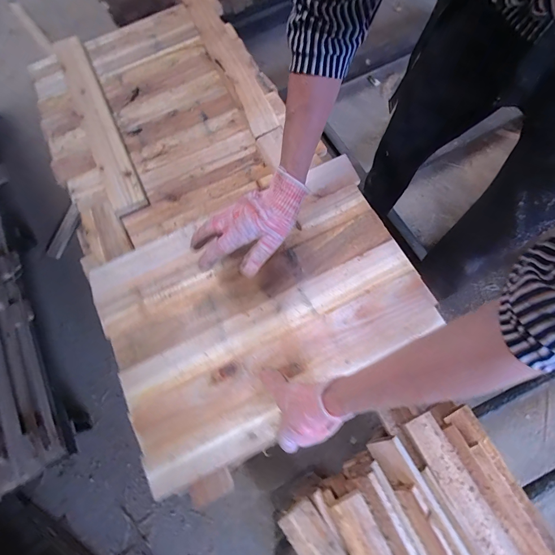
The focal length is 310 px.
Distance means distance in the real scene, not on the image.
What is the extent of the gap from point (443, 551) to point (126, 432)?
85.2 cm

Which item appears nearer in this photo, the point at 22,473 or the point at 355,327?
the point at 355,327

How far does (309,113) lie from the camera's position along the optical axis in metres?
0.396

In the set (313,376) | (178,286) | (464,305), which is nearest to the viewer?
(313,376)

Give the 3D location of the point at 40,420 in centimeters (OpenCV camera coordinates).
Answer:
(-59.8, 36.2, 79.5)

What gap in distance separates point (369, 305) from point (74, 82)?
800 mm

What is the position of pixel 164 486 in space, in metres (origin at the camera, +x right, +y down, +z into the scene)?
(-0.156, 0.288, 0.434)

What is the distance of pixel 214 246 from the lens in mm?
438

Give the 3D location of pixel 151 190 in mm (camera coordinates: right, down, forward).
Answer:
(-251, -173, 625)

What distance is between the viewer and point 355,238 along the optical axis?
1.721 ft

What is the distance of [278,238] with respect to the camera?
0.425 meters

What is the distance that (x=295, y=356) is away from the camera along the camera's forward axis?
0.475 meters

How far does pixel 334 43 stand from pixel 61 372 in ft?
3.481

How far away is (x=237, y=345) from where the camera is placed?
1.601ft

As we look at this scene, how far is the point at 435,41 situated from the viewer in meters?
0.497

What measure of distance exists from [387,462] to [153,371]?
1.536ft

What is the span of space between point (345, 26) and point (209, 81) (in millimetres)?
442

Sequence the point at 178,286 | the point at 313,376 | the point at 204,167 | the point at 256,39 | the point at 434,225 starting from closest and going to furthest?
the point at 313,376, the point at 178,286, the point at 204,167, the point at 434,225, the point at 256,39

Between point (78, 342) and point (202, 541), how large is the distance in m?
0.682

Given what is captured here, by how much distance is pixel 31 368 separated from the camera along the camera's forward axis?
867 mm

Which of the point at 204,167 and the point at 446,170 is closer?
the point at 204,167

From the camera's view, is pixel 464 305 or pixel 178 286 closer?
pixel 178 286

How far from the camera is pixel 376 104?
1265mm
